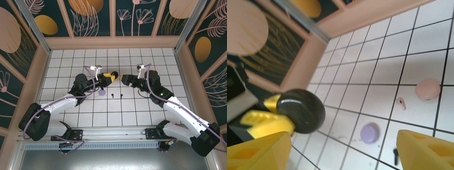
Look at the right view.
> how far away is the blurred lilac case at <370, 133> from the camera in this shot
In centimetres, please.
about 35.5cm
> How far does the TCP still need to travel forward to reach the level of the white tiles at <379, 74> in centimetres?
about 35.1cm
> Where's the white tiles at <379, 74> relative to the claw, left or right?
right
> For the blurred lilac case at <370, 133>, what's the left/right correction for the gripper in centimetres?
right by 7.3cm
